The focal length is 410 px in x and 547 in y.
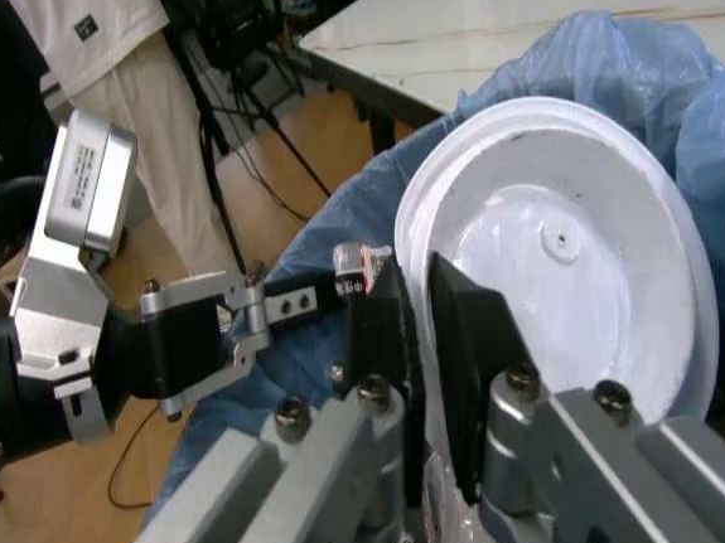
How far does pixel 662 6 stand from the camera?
1.148 ft

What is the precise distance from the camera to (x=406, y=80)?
1.523 ft

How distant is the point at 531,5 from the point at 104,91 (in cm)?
96.4

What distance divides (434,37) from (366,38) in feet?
0.447

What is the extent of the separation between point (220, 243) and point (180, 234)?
0.112 meters

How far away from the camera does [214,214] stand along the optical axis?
4.011ft

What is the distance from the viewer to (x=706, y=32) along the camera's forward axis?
304 mm

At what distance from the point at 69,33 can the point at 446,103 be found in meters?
0.947

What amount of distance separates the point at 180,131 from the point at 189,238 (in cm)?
23.1

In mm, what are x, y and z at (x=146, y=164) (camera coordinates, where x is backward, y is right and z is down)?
(-1088, -573, -214)

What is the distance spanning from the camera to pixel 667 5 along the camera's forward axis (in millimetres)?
348

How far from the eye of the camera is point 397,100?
483 millimetres

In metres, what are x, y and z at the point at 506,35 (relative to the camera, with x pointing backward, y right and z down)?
(-0.433, 0.155, -0.191)

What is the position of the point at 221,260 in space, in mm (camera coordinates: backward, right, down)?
(-1261, -436, -27)

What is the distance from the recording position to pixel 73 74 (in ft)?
3.128

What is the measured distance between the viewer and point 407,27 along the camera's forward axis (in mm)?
567

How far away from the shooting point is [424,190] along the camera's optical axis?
15.0 cm

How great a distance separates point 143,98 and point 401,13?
0.720 m
